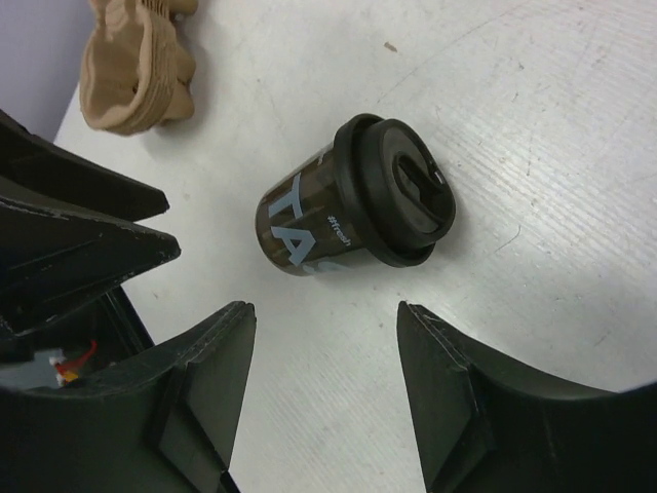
dist the point at <631, 369> to the point at <636, 61> (metres) = 0.157
camera range to the cup located at <349, 205> (metres) = 0.193
distance camera to the point at <410, 251> (metres) = 0.217
shallower of the point at <478, 367> and the point at <636, 61> = point at <478, 367>
the point at <81, 258> range from camera (metres) = 0.184
distance from camera to the point at <530, 327> (metres) = 0.225
